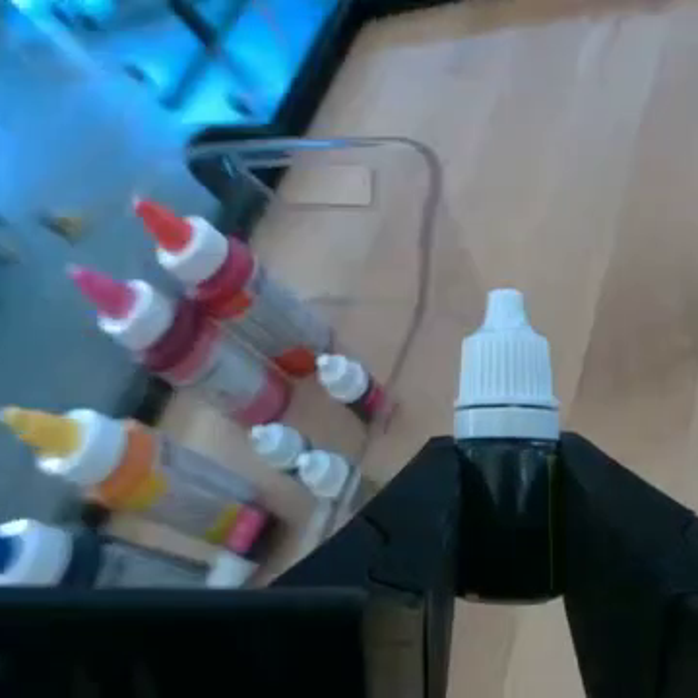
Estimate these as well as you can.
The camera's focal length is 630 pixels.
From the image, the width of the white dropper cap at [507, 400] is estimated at 1.4 centimeters.
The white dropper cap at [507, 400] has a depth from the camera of 9.8 centimeters.
